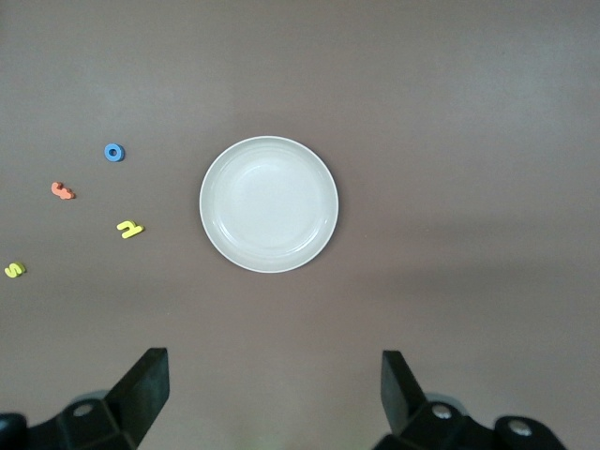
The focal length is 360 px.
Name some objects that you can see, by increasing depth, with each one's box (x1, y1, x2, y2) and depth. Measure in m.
- blue letter o: [104, 143, 125, 162]; 0.529 m
- white plate: [200, 136, 338, 273]; 0.539 m

